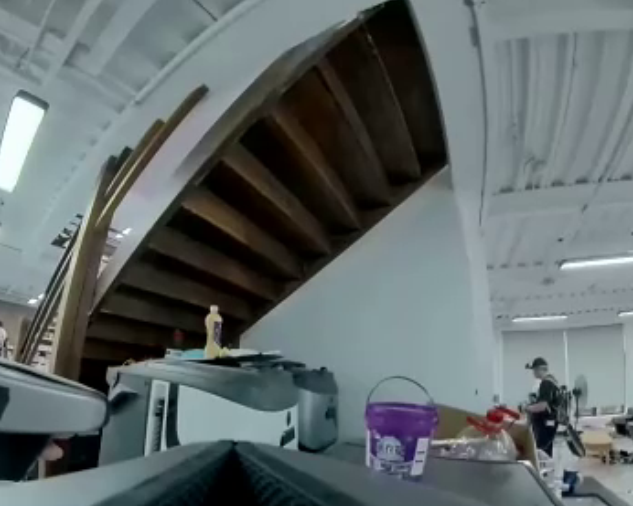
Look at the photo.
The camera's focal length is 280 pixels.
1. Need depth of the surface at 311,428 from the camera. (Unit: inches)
The surface at 311,428 sits about 48.1 inches away.
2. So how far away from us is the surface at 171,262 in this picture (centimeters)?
It's about 145.7 centimeters away.
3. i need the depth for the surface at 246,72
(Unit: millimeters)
It's about 1212 millimeters away.
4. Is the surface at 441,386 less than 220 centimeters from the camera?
yes
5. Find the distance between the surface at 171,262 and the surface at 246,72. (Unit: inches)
The distance is about 42.9 inches.
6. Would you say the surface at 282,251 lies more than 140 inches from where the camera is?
no
